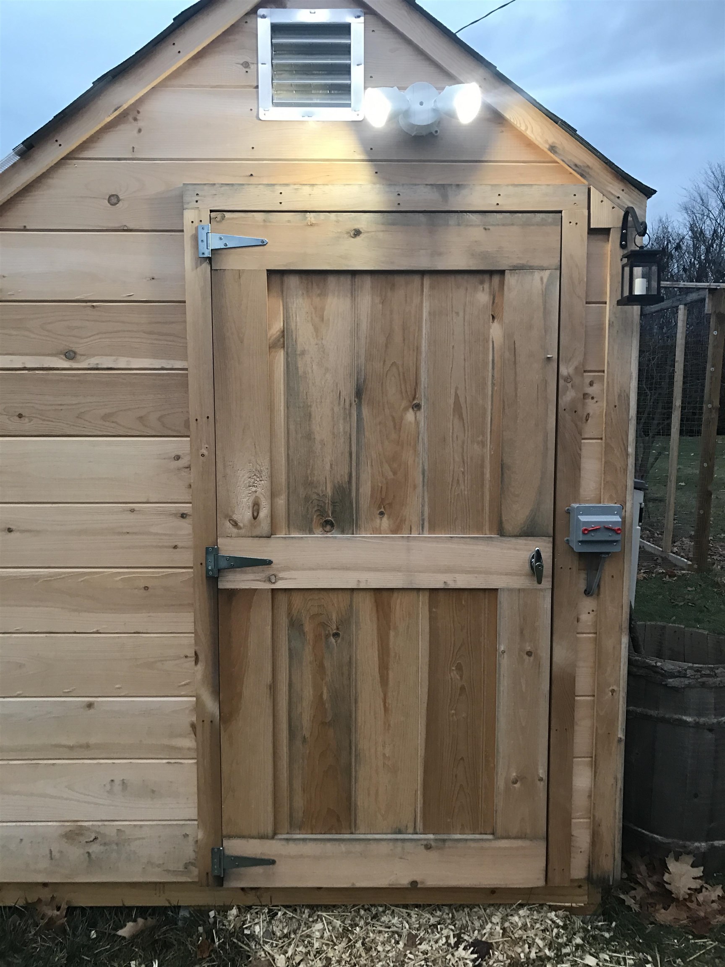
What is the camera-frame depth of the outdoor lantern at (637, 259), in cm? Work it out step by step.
Edge pixels: (632, 206), (630, 305)
Physical span parallel to the image plane ≈ 24.5 cm
Span in the image = √((632 - 630)² + (305 - 206)²) = 99 px
Focal length ≈ 780 px
Distance = focal length × physical span / span in the image = 780 × 24.5 / 99 = 193.0 cm
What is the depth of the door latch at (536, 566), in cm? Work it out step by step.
Edge pixels: (534, 549), (541, 583)
Physical span parallel to the image plane ≈ 9.4 cm
Span in the image = √((541 - 534)² + (583 - 549)²) = 35 px
Distance = focal length × physical span / span in the image = 780 × 9.4 / 35 = 209.5 cm
